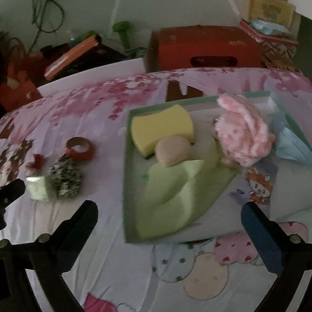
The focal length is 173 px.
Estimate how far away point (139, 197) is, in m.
0.24
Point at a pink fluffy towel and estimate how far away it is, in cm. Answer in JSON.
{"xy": [244, 133], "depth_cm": 20.5}
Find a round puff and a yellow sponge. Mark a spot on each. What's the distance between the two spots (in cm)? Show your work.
Round puff: pixel (173, 150), depth ≈ 22.9 cm
Yellow sponge: pixel (162, 126), depth ≈ 26.8 cm
Offset across the image ≈ 4.1 cm
Depth offset = 26.8 - 22.9 = 3.9 cm
Straight-line distance = sqrt(offset across the image^2 + depth offset^2) = sqrt(4.1^2 + 3.9^2) = 5.7 cm
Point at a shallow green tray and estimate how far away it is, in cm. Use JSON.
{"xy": [127, 178], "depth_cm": 23.9}
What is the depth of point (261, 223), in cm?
7.7
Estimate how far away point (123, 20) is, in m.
0.54
